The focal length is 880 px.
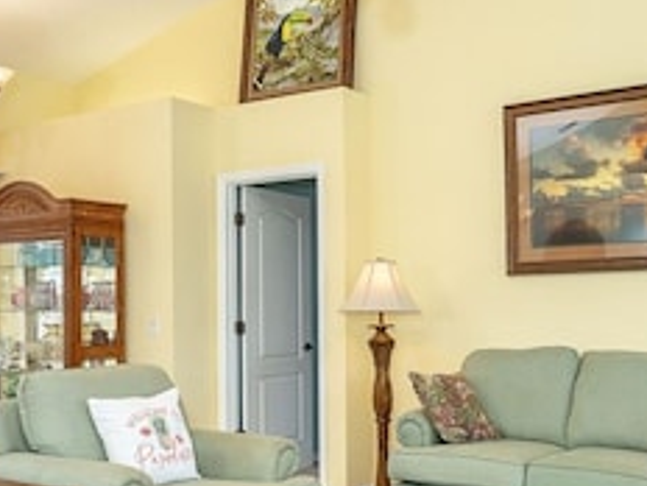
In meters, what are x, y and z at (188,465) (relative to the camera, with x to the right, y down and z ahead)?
(-0.55, 0.91, 3.56)

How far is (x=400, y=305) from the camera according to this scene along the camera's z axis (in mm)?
4651

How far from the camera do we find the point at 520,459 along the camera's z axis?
155 inches

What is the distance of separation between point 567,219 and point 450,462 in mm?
1545

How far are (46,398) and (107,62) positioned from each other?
13.0ft

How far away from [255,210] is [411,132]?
48.8 inches

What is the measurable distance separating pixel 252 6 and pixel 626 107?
2.62m

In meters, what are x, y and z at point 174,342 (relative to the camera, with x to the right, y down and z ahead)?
(-0.92, 0.63, 5.53)

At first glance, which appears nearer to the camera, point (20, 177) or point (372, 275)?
point (372, 275)

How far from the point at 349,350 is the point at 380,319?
1.03 ft

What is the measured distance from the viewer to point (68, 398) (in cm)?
349

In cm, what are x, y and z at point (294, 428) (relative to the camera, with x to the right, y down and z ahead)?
(-20, 134, 622)

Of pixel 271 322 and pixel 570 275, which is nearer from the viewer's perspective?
pixel 570 275

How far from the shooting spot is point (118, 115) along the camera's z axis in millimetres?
5955

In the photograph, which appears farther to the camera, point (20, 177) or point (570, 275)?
point (20, 177)

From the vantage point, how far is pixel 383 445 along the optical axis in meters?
4.71

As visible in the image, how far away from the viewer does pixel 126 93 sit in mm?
6776

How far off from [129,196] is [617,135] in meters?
3.08

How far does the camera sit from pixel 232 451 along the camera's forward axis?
11.9ft

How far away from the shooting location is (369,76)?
5.61 metres

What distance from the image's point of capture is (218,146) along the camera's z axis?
19.5ft
